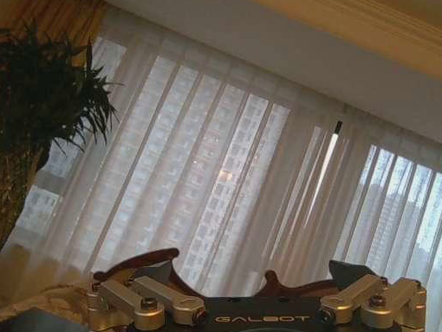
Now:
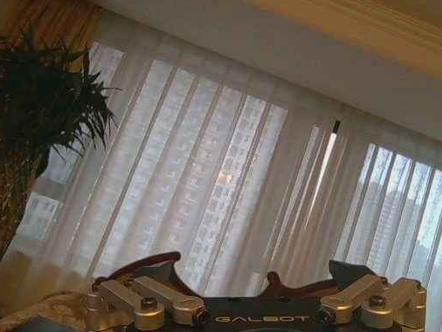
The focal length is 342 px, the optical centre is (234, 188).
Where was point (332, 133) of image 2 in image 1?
[334, 133]
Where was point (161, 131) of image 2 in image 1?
[163, 128]
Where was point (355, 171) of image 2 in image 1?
[356, 172]
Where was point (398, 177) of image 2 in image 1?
[398, 179]
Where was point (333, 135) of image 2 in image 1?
[334, 136]
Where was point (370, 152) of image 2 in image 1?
[371, 154]
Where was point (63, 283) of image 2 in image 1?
[61, 277]
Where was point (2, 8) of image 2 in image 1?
[6, 0]
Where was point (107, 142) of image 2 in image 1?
[108, 137]
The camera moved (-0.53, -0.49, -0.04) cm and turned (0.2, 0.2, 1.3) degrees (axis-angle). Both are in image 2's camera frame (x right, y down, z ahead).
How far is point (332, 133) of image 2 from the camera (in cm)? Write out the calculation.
In image 1: (334, 133)
Lens distortion: small
Without the rotation = (334, 133) rotated by (-0.2, -0.2, -1.3) degrees = (331, 132)
Parallax in x = 331 - 332 = -1 px, too small to triangulate
Depth ~ 268.0 cm
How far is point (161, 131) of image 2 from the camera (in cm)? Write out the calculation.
In image 1: (163, 128)
Lens distortion: small
Without the rotation = (163, 128) rotated by (-0.2, -0.2, -1.3) degrees = (160, 131)
Parallax in x = 160 - 161 = -1 px, too small to triangulate
Depth ~ 253.0 cm
